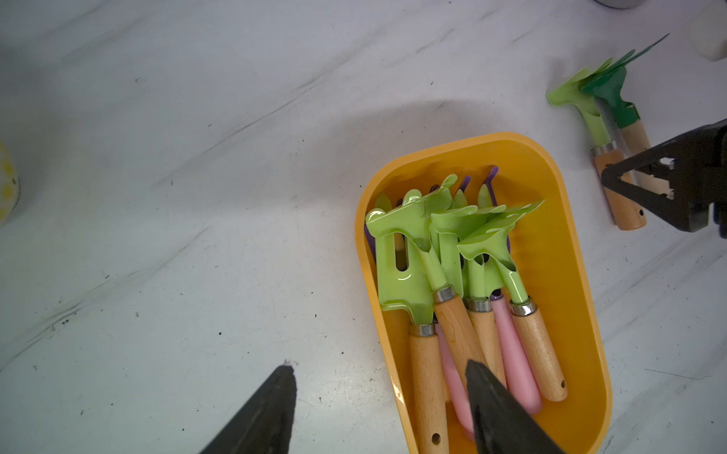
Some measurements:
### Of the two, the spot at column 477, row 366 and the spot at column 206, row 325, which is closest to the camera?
The spot at column 477, row 366.

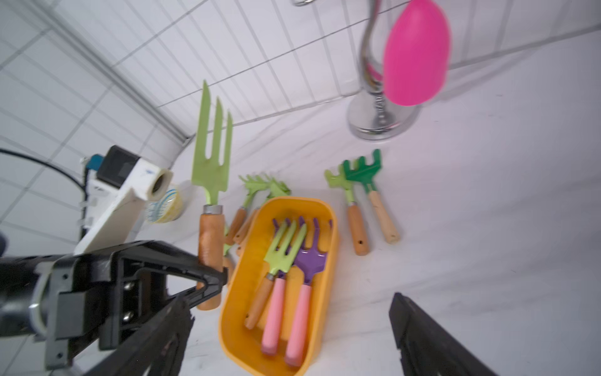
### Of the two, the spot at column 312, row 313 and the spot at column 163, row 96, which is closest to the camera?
The spot at column 312, row 313.

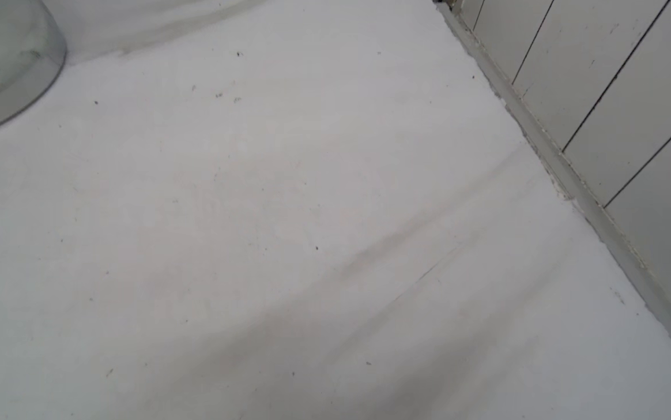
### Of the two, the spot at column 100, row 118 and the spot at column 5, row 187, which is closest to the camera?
The spot at column 5, row 187.

